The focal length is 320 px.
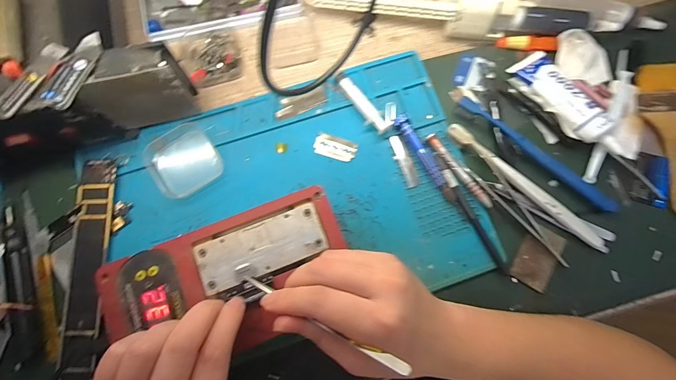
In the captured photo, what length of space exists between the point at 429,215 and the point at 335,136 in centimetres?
12.7

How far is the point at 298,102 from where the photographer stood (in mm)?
349

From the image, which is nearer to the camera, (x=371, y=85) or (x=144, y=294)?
(x=144, y=294)

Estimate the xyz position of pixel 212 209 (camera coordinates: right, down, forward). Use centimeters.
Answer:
(-12.4, 1.9, 31.9)

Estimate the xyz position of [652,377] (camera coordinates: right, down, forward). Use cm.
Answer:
(24.6, 14.7, 25.1)

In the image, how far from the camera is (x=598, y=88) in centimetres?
35.2

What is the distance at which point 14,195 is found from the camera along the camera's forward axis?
0.317 metres

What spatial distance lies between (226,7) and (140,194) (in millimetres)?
233

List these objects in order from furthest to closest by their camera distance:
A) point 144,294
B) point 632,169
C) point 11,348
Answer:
point 632,169
point 11,348
point 144,294

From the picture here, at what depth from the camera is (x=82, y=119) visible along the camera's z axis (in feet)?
0.934

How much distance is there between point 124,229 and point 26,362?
0.445 ft

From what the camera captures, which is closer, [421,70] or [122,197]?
[122,197]

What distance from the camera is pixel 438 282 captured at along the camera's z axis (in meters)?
0.309

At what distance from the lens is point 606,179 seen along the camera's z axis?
0.343 metres

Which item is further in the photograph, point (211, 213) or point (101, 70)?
point (211, 213)

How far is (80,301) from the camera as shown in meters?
0.301

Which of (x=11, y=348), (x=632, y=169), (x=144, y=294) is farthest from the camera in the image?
(x=632, y=169)

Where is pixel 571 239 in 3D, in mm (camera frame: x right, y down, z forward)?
(233, 50, 321)

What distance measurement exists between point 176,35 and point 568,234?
46.1cm

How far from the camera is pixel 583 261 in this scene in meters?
0.317

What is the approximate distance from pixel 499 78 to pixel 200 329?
1.230ft

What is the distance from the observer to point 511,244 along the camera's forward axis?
1.054 feet

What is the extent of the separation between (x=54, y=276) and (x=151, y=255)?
13.2 centimetres
